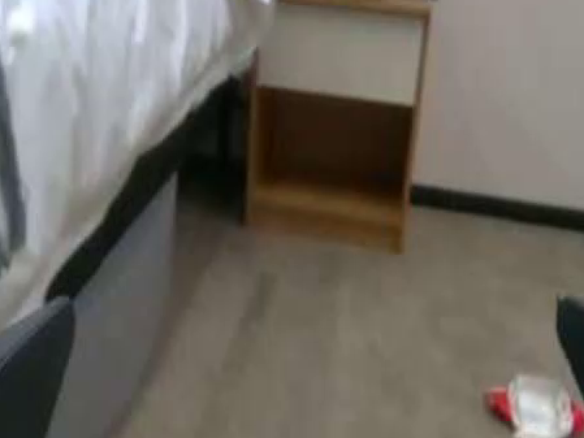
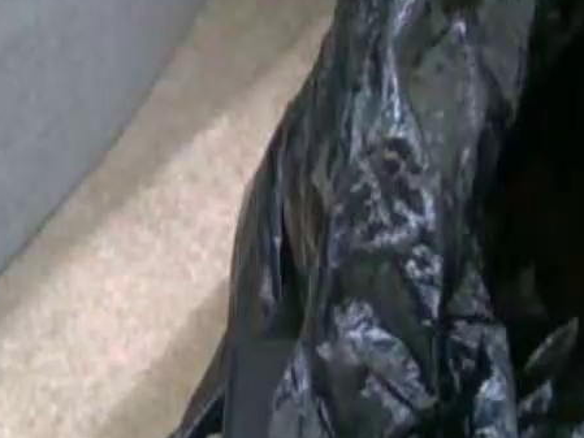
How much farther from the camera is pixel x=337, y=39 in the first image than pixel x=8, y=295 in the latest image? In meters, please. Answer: 1.03 m
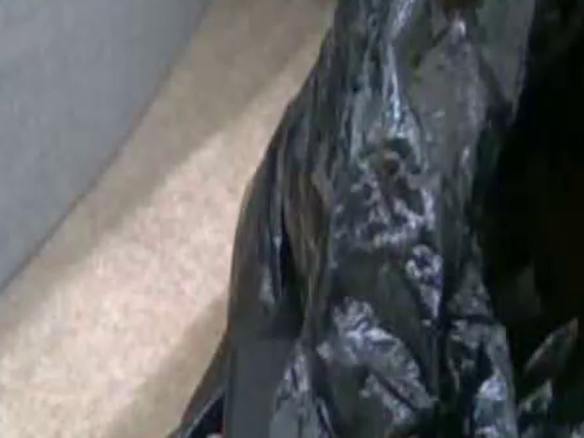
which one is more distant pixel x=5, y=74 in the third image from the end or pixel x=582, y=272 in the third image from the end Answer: pixel x=582, y=272 in the third image from the end
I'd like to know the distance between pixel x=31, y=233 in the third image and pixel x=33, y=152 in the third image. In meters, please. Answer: 0.05 m
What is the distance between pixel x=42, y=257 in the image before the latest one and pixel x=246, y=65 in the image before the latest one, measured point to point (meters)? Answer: 0.29 m
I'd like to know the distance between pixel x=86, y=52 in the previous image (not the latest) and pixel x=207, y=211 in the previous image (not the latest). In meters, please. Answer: 0.14 m
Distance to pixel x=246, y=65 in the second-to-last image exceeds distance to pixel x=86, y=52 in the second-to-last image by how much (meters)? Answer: 0.17 m
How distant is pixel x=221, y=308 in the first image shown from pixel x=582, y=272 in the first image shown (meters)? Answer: 0.92 m
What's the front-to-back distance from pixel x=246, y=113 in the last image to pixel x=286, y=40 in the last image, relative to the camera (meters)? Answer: 0.10 m
